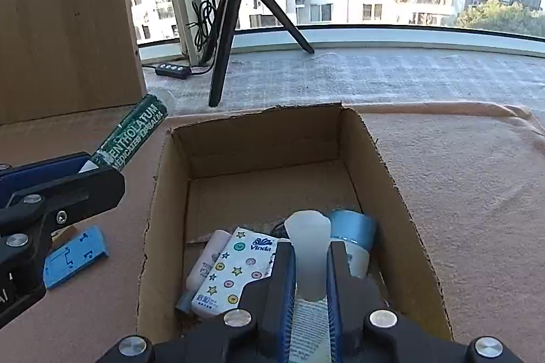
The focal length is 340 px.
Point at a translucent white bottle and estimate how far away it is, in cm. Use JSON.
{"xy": [307, 251], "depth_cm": 11.4}
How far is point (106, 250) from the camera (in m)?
0.267
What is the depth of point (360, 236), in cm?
24.4
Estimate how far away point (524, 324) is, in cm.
20.8
